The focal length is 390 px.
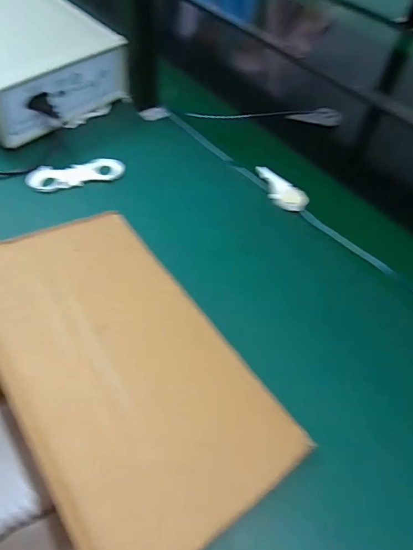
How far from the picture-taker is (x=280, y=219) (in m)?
0.577

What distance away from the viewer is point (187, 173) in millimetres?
620

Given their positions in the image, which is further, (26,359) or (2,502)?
(2,502)

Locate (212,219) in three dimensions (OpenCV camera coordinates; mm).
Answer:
(9, -84, 591)

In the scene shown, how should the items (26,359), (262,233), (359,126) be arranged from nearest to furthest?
1. (26,359)
2. (262,233)
3. (359,126)

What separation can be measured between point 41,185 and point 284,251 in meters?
0.365

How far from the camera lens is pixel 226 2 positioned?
216.6 centimetres

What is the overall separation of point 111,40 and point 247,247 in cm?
41.1

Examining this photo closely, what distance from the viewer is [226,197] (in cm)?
59.8

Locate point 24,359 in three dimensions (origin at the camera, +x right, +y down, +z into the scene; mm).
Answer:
(-177, 82, 379)

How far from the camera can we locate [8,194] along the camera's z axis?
55.1cm

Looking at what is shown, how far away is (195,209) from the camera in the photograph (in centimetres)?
59.3

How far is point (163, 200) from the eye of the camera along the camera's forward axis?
0.593m

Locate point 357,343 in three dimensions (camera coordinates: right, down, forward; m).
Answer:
(0.194, 0.088, 0.503)

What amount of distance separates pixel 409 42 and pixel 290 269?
3.236 feet

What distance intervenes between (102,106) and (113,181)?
200 millimetres

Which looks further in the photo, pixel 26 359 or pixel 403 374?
pixel 403 374

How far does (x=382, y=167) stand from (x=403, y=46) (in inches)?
17.79

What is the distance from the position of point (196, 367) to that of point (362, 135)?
1.269m

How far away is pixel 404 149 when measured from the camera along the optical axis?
142.4 cm

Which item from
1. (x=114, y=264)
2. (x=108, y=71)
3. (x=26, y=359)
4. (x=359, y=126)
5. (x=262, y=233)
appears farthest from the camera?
(x=359, y=126)

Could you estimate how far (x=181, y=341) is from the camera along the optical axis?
16.52 inches

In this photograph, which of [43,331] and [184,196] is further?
[184,196]
